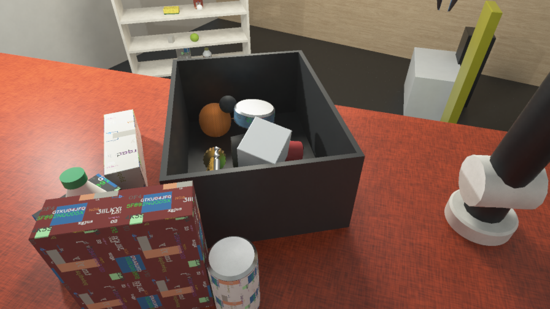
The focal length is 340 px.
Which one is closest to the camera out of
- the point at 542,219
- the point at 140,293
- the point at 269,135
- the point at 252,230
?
the point at 140,293

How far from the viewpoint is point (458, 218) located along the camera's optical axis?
1.943 ft

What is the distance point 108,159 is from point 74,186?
0.22 meters

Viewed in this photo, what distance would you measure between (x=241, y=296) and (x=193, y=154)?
0.41 metres

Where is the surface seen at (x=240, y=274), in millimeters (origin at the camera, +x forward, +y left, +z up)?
(411, 41, -146)

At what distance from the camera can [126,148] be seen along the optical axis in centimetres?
67.4

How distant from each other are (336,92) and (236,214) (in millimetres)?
2326

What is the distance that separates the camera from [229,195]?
0.51 m

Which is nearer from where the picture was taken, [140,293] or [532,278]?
[140,293]

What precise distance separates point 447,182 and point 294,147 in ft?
1.12

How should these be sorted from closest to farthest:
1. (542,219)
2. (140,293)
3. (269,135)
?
(140,293)
(269,135)
(542,219)

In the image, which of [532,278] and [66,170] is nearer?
[66,170]

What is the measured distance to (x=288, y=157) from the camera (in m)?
0.62

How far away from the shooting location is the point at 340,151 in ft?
1.92

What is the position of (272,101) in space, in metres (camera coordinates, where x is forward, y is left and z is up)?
(0.875, 0.007, 0.137)

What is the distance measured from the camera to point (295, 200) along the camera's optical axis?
1.781 ft

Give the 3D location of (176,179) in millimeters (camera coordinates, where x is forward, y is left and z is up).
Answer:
(470, 137, -35)

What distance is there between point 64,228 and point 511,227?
2.165ft

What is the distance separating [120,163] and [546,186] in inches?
28.27

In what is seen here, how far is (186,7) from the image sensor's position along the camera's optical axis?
2432 mm

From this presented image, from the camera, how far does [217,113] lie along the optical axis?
30.28 inches

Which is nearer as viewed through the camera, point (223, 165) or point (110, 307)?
point (110, 307)

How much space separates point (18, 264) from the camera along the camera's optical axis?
0.56 m
